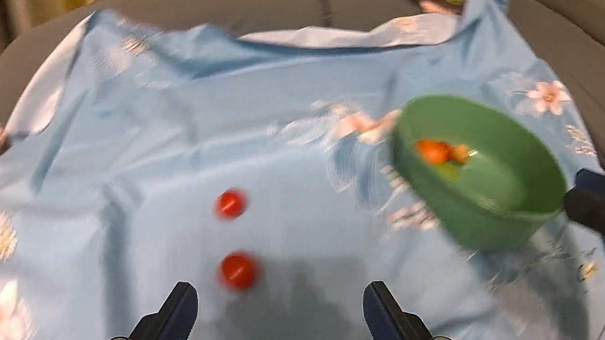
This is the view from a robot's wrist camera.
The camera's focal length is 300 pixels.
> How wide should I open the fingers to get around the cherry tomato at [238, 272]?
Approximately 1.1 inches.
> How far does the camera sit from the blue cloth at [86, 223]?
Approximately 9.1 inches.
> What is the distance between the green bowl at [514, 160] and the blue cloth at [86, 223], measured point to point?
Approximately 19.2 inches.
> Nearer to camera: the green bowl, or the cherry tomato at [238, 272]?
The cherry tomato.
